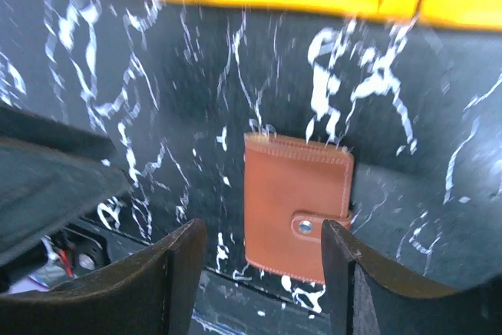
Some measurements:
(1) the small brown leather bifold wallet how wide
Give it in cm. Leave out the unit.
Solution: 7.6
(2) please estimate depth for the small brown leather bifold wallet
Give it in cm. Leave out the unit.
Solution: 21.5
